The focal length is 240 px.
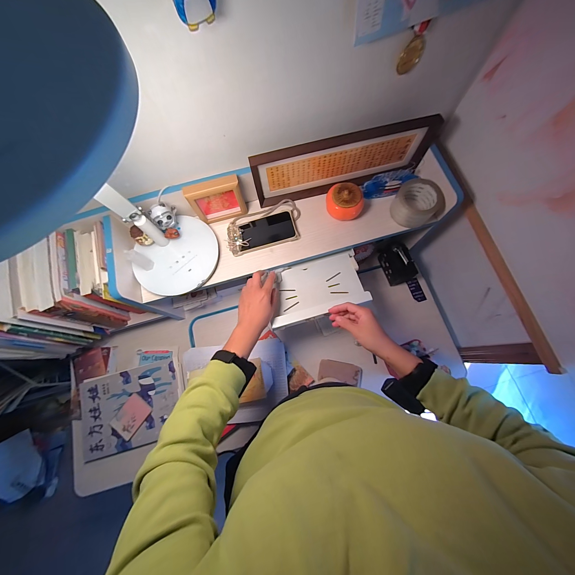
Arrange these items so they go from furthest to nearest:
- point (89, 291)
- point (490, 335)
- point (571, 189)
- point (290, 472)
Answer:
point (490, 335) → point (89, 291) → point (571, 189) → point (290, 472)

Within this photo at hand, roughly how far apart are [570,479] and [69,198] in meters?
0.40

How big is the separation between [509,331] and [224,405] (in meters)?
0.68

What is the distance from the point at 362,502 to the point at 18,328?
26.09 inches

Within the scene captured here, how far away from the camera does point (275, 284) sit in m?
0.59

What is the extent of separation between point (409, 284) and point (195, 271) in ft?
2.17

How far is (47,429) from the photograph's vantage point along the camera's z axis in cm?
120.9

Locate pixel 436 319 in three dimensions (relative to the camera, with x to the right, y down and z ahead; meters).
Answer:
(0.460, 0.098, 0.756)

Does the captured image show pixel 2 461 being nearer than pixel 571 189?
No

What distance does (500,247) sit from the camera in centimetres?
54.0

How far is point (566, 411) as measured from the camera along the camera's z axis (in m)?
1.34

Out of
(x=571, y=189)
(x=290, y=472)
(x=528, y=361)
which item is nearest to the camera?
(x=290, y=472)

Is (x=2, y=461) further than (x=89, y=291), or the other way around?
(x=2, y=461)

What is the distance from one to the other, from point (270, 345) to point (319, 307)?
229 mm

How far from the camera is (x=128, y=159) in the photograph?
484mm

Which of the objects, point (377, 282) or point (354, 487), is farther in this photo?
point (377, 282)

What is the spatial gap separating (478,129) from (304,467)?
0.70 meters

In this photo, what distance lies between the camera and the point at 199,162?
52.1cm

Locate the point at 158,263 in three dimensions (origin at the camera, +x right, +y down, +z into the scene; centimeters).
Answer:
(-30.5, -5.7, 57.9)

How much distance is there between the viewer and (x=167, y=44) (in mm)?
336

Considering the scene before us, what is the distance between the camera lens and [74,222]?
1.855 feet

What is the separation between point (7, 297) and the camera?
45.9 cm

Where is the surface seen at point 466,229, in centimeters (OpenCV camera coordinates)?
(45.8, -14.9, 62.4)
